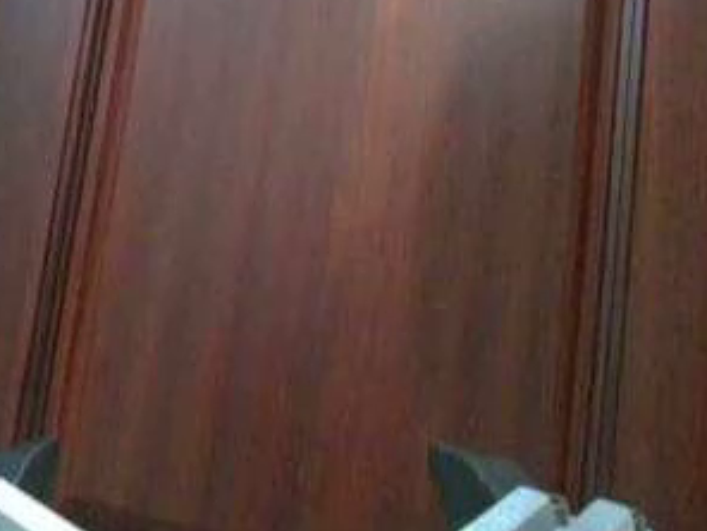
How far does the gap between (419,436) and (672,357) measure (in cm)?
18.0

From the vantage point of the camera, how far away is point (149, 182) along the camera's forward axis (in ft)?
1.78

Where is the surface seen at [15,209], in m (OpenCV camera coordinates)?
(-0.241, -0.029, 0.517)

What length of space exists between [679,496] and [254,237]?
1.032 ft

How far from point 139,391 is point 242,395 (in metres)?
0.07

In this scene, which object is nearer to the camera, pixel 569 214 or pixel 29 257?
pixel 29 257

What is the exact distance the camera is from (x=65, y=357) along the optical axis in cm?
52.0

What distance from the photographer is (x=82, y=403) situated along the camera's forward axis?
20.55 inches

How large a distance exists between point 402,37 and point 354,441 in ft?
0.73

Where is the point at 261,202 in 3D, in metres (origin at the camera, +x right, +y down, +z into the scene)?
(-0.068, -0.034, 0.555)

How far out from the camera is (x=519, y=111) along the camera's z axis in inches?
23.19

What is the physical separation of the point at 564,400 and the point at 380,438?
128mm

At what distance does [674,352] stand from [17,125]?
476 millimetres

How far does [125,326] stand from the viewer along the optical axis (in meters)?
0.53

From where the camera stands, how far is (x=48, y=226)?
522 millimetres

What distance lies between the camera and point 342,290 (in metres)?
0.56

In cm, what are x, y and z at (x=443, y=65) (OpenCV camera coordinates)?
(6.1, -11.0, 58.4)

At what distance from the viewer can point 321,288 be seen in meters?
0.56

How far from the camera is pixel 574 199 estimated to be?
58.9cm
